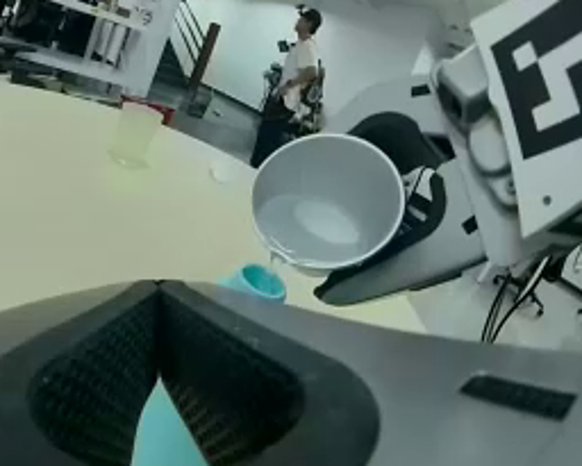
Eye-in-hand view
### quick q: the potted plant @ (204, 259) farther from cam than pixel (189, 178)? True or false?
This photo doesn't show any potted plant.

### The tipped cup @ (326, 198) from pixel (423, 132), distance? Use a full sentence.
The distance from the tipped cup @ (326, 198) to pixel (423, 132) is 65 mm.

